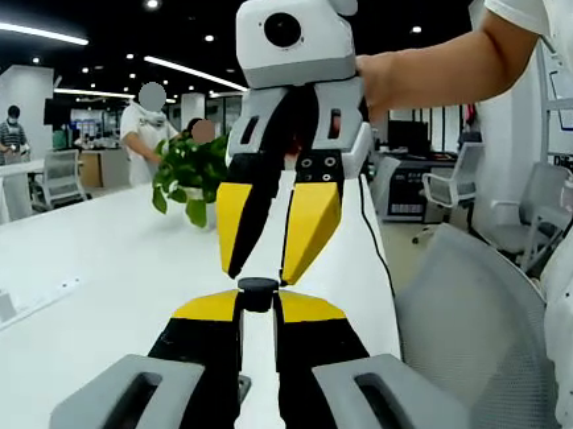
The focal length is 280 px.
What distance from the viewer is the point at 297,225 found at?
12.5 centimetres

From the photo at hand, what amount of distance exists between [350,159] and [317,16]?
84mm

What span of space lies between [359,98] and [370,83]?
2.70 inches

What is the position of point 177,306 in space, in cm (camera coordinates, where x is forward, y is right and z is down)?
(44.7, -18.5, 16.9)

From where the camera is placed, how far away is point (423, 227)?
9.182 feet

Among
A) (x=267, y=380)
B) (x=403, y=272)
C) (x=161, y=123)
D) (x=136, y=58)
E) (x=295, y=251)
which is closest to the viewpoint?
(x=295, y=251)

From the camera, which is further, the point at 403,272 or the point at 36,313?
the point at 403,272

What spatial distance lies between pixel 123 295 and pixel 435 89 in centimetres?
57.7

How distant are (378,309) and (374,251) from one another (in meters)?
0.258

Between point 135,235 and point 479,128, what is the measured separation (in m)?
2.897

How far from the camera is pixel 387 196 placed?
2.937 meters

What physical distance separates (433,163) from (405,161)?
312 millimetres

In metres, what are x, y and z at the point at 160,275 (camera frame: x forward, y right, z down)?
(0.544, -0.263, 0.137)

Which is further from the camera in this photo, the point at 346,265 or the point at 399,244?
the point at 399,244

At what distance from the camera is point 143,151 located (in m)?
1.444

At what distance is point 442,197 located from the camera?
7.012ft

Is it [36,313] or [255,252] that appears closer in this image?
[36,313]

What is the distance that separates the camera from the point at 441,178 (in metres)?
2.098

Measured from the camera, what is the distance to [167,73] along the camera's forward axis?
5068 millimetres

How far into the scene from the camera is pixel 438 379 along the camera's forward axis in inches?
10.38

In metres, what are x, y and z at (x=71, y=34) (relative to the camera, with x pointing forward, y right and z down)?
(2.613, -3.225, -2.629)

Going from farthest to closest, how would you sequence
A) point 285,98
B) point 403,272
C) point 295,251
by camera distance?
point 403,272, point 285,98, point 295,251

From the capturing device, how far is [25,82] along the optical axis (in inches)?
125.14
